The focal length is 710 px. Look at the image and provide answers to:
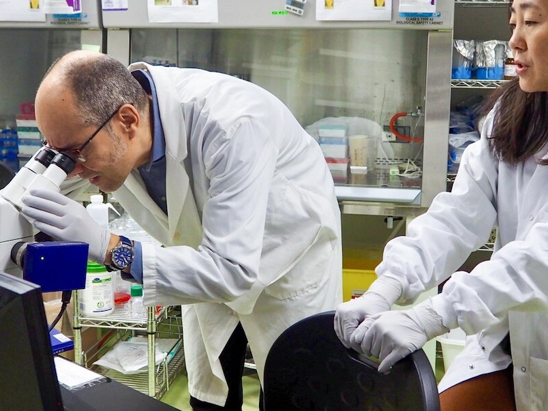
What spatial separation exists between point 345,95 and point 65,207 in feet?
6.98

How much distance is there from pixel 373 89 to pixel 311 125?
309 mm

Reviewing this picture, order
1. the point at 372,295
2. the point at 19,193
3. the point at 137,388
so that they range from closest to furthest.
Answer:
the point at 19,193, the point at 372,295, the point at 137,388

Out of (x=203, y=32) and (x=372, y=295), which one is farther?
(x=203, y=32)

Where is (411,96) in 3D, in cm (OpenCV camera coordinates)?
(59, -47, 307)

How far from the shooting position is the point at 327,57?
3.11 meters

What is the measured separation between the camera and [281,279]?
162 cm

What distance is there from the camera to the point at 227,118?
1412 millimetres

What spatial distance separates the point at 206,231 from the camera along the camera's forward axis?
4.42 feet

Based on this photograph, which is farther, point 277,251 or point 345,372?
point 277,251

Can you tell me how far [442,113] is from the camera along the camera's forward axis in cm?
271

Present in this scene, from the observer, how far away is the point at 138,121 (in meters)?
1.39

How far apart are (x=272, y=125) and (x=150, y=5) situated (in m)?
1.48

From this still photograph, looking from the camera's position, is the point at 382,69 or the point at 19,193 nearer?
the point at 19,193

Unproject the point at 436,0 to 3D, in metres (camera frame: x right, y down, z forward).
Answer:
(0.60, -0.75, 2.61)

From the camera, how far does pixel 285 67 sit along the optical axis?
315cm

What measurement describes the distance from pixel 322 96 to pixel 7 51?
152cm

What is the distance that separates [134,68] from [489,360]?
0.98 m

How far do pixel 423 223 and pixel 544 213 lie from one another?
0.26 metres

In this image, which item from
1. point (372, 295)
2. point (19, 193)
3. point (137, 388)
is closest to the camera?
point (19, 193)

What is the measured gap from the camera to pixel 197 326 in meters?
1.80

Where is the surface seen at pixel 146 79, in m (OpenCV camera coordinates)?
(-0.27, -0.27, 1.48)

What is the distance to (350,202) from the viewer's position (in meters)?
2.75
